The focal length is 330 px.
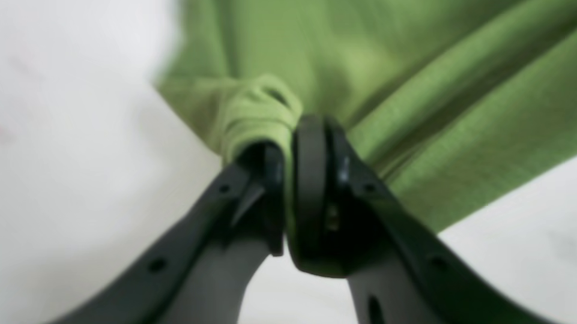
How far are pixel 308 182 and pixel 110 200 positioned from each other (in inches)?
8.77

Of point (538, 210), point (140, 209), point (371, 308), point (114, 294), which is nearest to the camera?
point (114, 294)

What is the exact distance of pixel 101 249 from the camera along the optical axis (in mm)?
267

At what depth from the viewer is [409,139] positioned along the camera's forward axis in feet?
0.56

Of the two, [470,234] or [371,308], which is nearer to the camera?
[371,308]

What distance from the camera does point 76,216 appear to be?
0.27 meters

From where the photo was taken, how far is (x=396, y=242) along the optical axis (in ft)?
0.22

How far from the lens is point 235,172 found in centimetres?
9.5

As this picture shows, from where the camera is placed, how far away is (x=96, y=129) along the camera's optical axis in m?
0.27

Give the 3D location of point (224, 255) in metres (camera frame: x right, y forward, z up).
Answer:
(-0.015, 0.078, -0.022)

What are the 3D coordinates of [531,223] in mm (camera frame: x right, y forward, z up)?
(142, 184, -36)

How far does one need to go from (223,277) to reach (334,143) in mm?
49

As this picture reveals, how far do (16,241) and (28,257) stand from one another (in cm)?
1.9

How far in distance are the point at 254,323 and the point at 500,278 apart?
0.546 feet

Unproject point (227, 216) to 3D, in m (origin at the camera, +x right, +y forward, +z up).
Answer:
(-0.014, 0.079, -0.013)

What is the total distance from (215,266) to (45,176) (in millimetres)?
282

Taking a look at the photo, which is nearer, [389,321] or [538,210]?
[389,321]

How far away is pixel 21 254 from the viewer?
29.6 centimetres

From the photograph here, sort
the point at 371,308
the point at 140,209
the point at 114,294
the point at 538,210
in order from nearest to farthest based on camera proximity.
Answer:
the point at 114,294 → the point at 371,308 → the point at 538,210 → the point at 140,209

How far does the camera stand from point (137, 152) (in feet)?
0.83

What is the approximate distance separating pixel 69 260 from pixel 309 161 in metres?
0.28

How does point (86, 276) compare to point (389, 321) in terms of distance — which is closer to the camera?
point (389, 321)

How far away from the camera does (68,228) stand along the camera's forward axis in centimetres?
27.7
